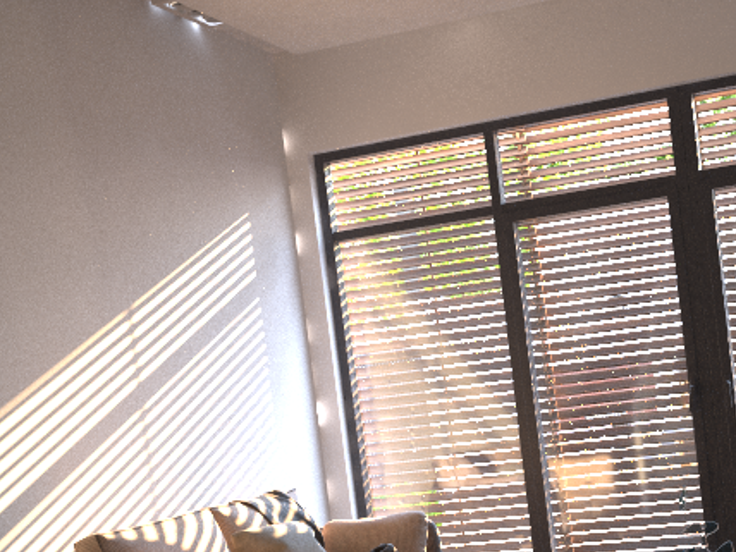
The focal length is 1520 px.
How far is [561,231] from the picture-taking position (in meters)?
9.17

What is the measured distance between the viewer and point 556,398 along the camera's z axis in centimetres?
913

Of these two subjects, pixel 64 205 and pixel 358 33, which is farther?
pixel 358 33

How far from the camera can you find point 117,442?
23.6ft

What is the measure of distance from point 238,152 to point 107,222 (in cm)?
167

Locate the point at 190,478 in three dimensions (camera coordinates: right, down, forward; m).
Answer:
(-0.92, 1.04, 7.81)

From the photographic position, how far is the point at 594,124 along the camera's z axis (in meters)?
9.13

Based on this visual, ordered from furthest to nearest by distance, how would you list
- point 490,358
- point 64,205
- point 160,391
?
point 490,358 → point 160,391 → point 64,205

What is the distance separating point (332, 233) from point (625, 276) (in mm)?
1853

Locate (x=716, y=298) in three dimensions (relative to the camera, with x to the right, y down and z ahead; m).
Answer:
(1.99, 0.13, 8.74)

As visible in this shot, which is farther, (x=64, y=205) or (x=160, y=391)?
(x=160, y=391)

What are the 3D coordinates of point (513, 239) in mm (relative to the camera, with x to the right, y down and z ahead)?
(868, -209, 9191)

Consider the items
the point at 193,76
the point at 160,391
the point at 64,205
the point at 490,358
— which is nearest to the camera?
the point at 64,205

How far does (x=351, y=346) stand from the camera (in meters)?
9.61

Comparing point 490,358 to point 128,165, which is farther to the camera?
point 490,358

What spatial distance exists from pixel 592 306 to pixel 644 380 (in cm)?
54

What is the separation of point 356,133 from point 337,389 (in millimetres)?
1564

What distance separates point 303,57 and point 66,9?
2.42 metres

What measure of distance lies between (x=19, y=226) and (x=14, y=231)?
50mm

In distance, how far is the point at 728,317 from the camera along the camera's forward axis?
8.79 meters

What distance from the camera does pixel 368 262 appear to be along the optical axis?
960 centimetres

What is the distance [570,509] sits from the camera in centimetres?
907

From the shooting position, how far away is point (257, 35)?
8700 millimetres
